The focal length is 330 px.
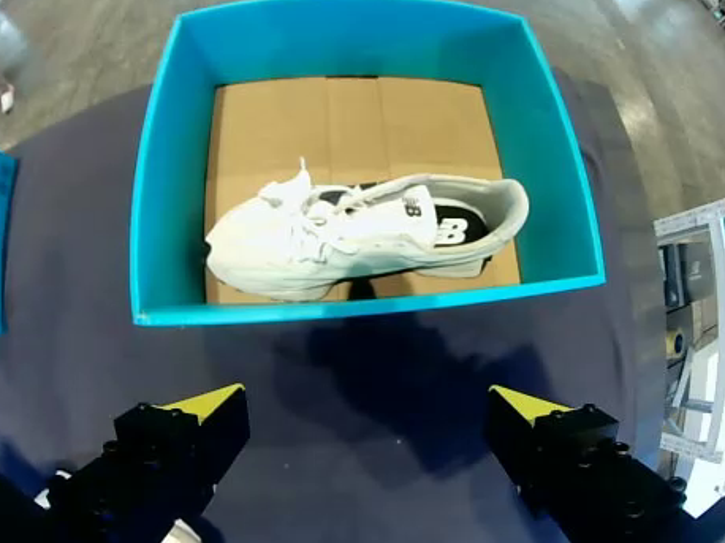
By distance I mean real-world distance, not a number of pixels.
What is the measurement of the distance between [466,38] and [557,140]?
0.161m

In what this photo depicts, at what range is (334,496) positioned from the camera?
0.318 m

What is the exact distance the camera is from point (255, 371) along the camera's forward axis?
32.8 centimetres

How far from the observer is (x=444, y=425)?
339 mm

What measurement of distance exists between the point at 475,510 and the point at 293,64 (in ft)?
1.963

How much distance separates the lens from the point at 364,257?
248 mm

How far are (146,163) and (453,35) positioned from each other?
1.098 feet

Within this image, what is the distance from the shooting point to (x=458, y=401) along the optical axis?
1.126ft

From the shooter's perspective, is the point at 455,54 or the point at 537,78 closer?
the point at 537,78

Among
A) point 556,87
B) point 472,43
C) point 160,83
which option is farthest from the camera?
point 472,43

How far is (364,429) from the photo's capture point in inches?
13.02

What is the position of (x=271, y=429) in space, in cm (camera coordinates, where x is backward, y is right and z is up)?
(-32.1, -9.9, -17.0)

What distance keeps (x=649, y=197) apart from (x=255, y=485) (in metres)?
0.747

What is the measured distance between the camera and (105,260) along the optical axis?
1.060 feet

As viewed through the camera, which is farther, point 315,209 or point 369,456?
point 369,456

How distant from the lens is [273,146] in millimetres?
351

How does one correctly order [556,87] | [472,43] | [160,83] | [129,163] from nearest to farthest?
1. [160,83]
2. [556,87]
3. [472,43]
4. [129,163]

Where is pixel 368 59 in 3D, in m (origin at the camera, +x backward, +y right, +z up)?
(-0.340, 0.005, 0.253)

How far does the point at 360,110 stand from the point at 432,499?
1.566 ft

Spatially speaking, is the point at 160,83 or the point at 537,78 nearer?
the point at 160,83

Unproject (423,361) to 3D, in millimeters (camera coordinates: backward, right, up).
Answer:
(-345, 65, -97)

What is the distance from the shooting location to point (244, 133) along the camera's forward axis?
0.349 metres

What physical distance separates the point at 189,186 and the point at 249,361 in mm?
192
